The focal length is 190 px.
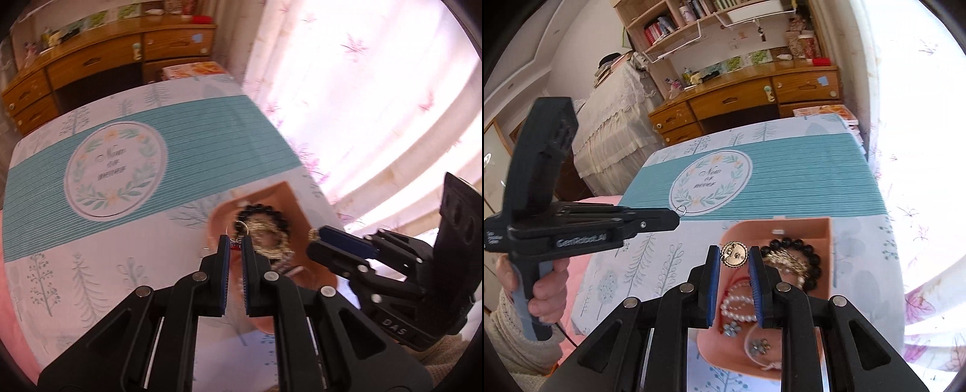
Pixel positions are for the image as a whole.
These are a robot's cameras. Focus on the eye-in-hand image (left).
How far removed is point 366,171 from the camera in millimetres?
323

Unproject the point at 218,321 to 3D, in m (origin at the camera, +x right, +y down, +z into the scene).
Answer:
(-0.023, 0.168, 0.192)

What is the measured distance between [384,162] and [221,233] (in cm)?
33.4

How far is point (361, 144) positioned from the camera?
0.320m

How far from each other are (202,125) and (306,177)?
22.3cm

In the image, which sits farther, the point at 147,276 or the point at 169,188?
the point at 169,188

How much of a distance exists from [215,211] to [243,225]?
51 mm

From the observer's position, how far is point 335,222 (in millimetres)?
301

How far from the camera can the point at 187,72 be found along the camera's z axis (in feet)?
1.984

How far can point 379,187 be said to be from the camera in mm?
281

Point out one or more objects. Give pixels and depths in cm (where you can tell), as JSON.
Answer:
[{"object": "small earring", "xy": [238, 233]}, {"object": "pink jewelry box", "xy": [291, 193], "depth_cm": 25.2}]

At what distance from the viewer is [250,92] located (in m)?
0.660

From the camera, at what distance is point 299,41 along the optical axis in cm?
36.8

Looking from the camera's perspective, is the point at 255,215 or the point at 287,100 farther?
the point at 287,100

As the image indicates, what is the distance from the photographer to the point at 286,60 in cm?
43.4

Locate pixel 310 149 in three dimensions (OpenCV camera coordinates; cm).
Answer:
(21.7, -11.7, 49.8)

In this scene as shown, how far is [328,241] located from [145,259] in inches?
8.43
